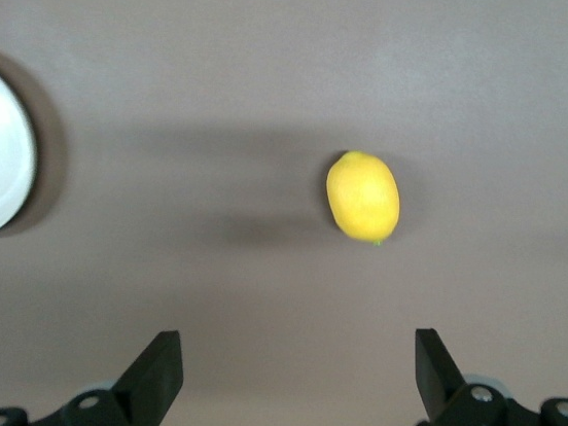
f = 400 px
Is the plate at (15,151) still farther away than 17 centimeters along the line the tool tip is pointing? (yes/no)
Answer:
yes
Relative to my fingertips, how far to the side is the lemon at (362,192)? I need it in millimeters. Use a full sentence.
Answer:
To be in line with the lemon at (362,192), the fingertips should slide 44 millimeters right.
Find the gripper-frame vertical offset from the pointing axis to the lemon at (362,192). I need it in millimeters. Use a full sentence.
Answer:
The up/down offset of the lemon at (362,192) from the tool axis, in the end effector's frame, is 37 millimeters up.
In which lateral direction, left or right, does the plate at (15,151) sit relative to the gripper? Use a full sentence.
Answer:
The plate at (15,151) is positioned to the gripper's left.
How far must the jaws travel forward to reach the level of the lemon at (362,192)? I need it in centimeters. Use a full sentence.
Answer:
The forward distance from the fingertips along the gripper's pointing direction to the lemon at (362,192) is 17.6 centimeters.
